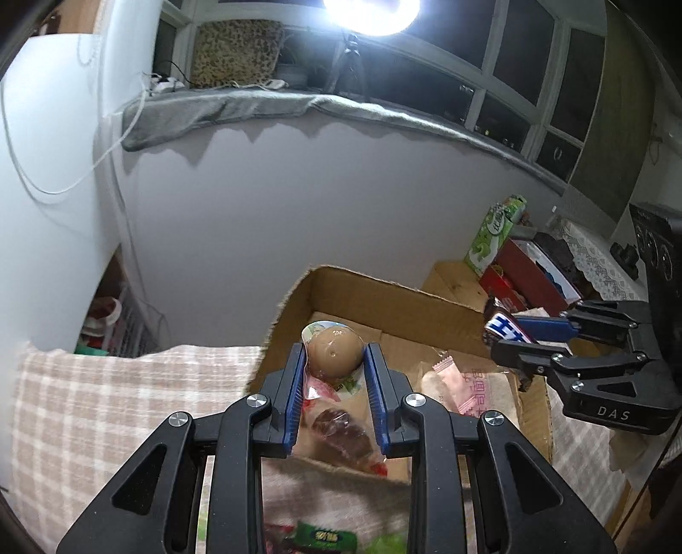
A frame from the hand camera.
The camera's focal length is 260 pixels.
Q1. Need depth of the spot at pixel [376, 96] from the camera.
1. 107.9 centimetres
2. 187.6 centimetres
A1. 1

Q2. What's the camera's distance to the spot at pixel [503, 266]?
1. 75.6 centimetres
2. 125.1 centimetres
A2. 1

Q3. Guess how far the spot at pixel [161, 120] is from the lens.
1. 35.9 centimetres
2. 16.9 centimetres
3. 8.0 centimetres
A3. 1

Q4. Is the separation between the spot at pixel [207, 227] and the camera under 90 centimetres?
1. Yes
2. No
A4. 1

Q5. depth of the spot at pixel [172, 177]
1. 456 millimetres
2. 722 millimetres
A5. 1

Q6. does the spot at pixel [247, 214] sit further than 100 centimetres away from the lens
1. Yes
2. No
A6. 2

